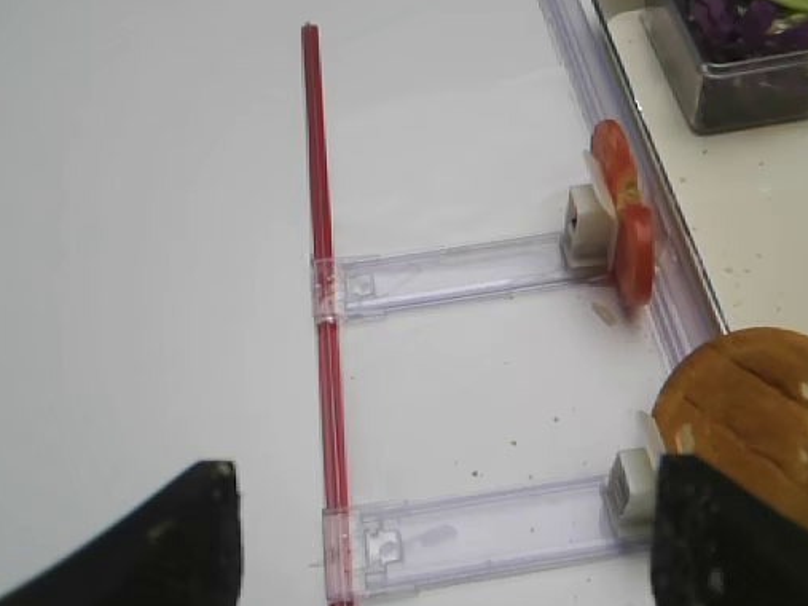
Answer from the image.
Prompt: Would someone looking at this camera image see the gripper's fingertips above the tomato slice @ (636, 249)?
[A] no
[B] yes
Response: [A]

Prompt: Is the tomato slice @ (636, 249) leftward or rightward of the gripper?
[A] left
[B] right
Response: [B]

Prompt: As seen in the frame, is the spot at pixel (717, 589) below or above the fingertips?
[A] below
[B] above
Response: [A]

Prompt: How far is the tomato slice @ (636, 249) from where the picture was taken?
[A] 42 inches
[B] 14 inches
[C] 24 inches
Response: [B]

